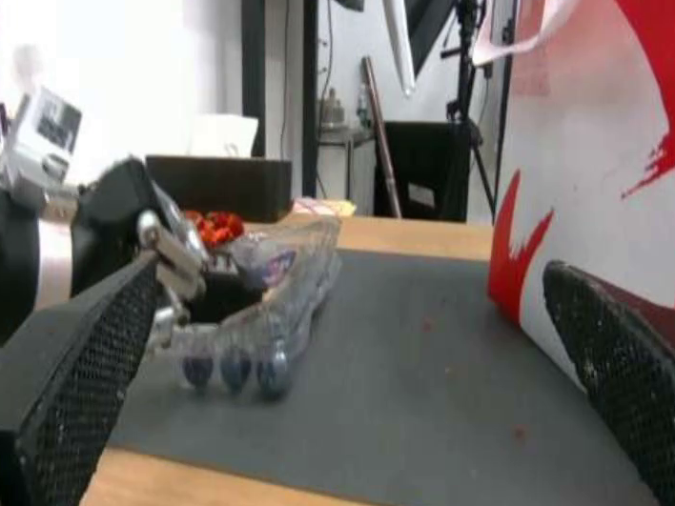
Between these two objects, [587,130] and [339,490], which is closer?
[339,490]

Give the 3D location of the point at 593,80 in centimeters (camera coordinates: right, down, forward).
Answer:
(13.8, -7.0, 25.8)

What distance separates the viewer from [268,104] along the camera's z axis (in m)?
1.167

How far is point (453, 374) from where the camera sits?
1.069ft

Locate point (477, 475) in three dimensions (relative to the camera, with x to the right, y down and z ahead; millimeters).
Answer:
(69, 83, 234)

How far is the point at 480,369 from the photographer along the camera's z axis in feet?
1.102

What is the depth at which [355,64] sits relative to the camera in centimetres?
279.3

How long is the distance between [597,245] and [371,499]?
16.3cm

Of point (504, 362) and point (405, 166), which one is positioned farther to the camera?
point (405, 166)

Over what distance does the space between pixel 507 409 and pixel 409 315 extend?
140mm

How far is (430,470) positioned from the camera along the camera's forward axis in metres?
0.237

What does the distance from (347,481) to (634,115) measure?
19.3 centimetres

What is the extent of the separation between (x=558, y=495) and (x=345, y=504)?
0.101 metres

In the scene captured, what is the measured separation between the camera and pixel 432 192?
2.676 meters

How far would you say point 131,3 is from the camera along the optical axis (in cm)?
83.0

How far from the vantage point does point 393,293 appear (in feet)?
1.539

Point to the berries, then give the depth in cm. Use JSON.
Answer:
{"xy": [236, 369], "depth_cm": 27.5}

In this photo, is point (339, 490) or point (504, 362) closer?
point (339, 490)
